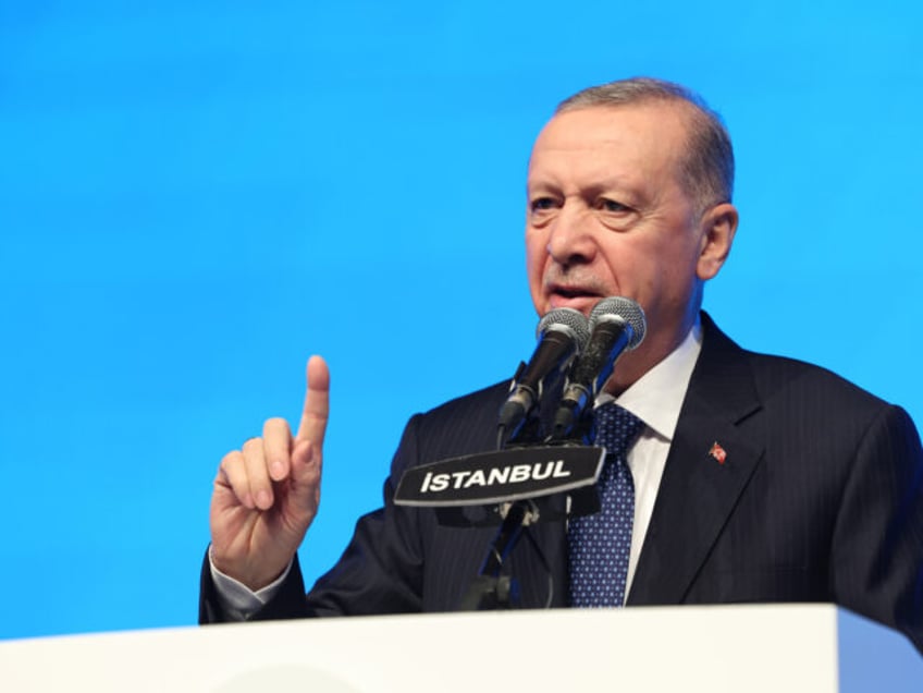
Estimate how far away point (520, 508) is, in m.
5.011
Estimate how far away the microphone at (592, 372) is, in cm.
517.5
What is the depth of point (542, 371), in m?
5.149
